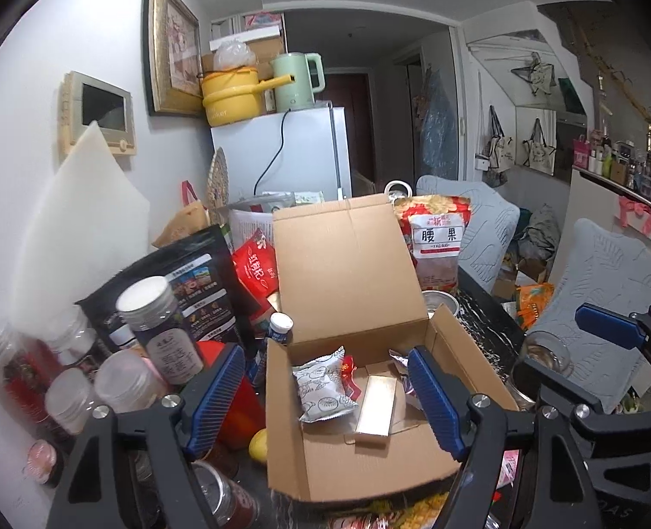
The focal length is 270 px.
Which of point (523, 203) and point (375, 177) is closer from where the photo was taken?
point (523, 203)

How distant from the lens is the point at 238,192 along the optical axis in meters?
0.974

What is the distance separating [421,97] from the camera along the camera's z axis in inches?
76.10

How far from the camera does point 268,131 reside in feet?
2.873

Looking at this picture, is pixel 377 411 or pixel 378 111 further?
pixel 378 111

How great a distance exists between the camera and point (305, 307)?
409 millimetres

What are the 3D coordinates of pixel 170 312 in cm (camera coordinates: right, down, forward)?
(-14.1, 4.2, 20.9)

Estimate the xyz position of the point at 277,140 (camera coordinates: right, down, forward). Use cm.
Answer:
(-17.8, -46.2, 89.8)

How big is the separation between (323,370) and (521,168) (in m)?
2.458

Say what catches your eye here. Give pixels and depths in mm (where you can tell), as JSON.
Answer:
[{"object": "glass jar", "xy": [540, 355]}, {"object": "open cardboard box", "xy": [368, 463], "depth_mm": 280}, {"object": "white snack packet", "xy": [320, 390], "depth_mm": 320}, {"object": "black pouch", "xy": [195, 286], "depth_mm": 328}, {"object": "gold bar-shaped box", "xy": [376, 405], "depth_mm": 324}, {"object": "cashew bag", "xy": [437, 243], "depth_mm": 500}]

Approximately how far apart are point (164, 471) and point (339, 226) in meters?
0.454

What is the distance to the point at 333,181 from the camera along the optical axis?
1.022 meters

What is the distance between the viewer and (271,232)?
545 millimetres

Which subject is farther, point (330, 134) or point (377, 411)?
point (330, 134)

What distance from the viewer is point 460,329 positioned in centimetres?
33.1

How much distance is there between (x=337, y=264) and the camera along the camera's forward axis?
0.442m

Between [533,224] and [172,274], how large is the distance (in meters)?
2.278

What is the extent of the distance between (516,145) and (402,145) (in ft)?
5.141
